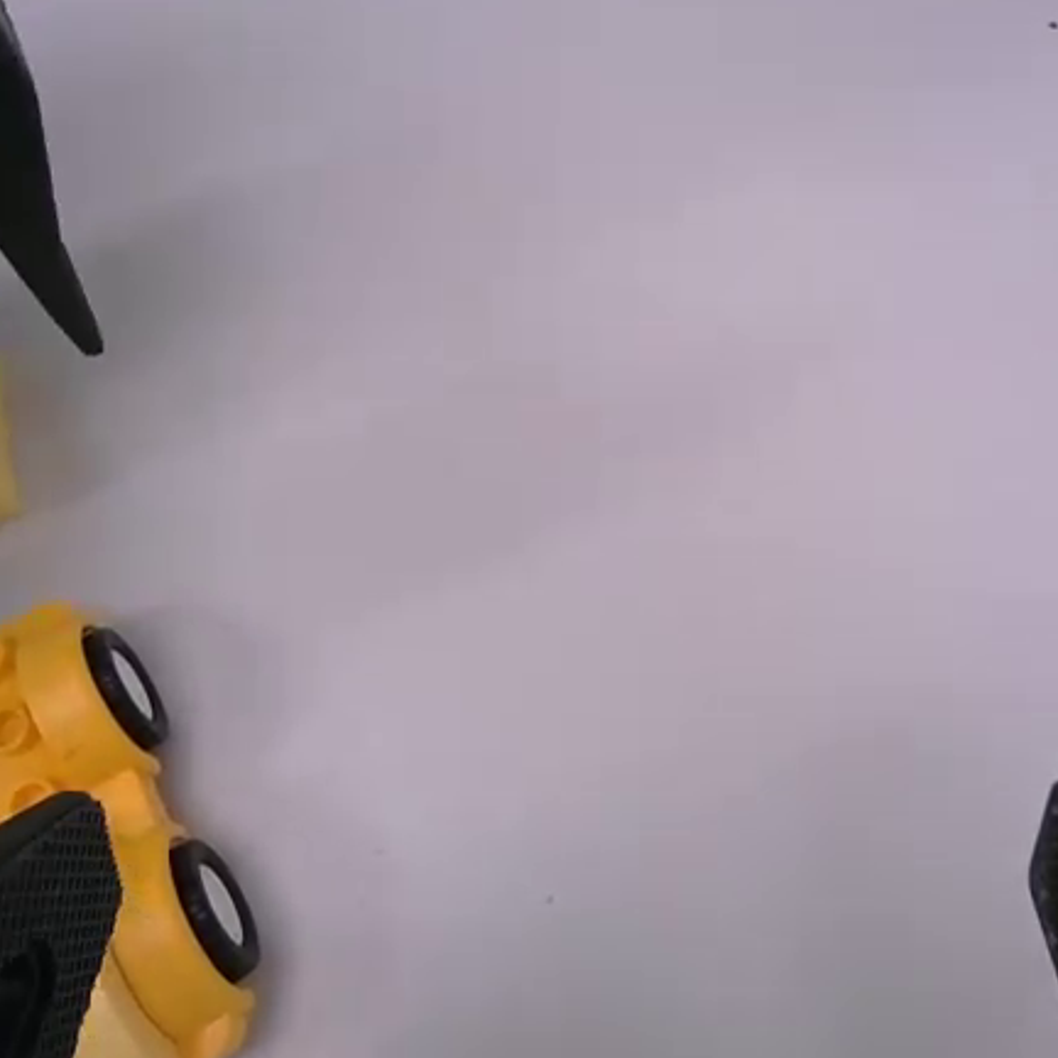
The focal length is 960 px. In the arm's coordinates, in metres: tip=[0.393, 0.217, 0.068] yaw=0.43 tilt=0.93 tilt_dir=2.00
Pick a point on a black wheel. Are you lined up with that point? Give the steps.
Black wheel: pixel (214, 904)
Where the gripper would land, going straight down: (571, 914)
Offset right in the picture ≈ -0.066 m
Offset up in the picture ≈ 0.000 m
Picture right, in the arm's axes = (cos(yaw), sin(yaw)) = (cos(0.43), sin(0.43)) = (0.909, 0.417)
Picture up, in the arm's axes = (-sin(yaw), cos(yaw)) = (-0.417, 0.909)
Move = offset right · picture right + offset up · picture up = -0.066 · (0.909, 0.417) + 0.000 · (-0.417, 0.909) = (-0.060, -0.028) m
Target = tip + move = (0.393, 0.217) + (-0.060, -0.028) = (0.333, 0.189) m
Length of the move = √((-0.060)² + (-0.028)²) = 0.066 m
Lined up (within 0.02 m)? 0.066 ≥ 0.02, so no
